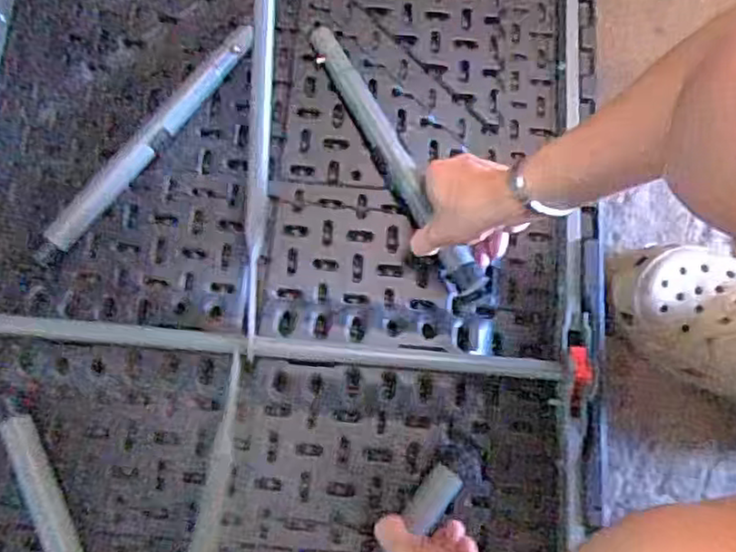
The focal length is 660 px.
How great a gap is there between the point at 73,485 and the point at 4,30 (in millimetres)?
438

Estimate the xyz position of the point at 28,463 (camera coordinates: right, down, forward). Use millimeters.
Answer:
(-285, 158, 554)

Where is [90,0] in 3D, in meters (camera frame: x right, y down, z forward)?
(-0.280, -0.278, 0.655)

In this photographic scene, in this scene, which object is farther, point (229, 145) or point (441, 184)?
point (229, 145)

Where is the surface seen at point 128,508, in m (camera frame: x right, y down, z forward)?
(-0.199, 0.193, 0.550)

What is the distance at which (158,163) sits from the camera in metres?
0.616

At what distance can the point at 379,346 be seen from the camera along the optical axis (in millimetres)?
569

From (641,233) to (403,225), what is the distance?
22.5cm

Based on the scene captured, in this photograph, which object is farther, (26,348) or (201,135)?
(201,135)

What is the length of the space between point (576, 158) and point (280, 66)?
1.078ft

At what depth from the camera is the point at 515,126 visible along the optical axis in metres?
0.648

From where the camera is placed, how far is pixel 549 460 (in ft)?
1.873

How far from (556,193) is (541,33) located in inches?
11.39

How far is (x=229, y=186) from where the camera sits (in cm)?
61.7

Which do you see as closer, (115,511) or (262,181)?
(115,511)

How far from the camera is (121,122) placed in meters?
0.630

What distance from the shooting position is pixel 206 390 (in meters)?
0.571

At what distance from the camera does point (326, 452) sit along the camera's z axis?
1.863 feet

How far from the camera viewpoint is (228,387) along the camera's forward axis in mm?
571

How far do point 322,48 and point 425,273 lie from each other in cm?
24.6

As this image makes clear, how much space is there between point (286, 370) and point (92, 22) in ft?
1.313
